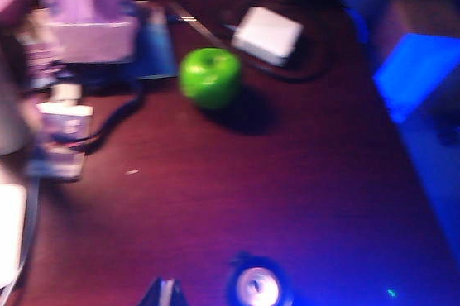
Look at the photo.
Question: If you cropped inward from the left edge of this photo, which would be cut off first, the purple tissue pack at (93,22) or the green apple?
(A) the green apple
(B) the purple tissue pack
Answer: (B)

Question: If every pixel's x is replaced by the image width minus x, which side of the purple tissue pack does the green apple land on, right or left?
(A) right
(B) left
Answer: (B)

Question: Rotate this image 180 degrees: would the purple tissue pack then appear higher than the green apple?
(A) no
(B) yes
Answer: (A)

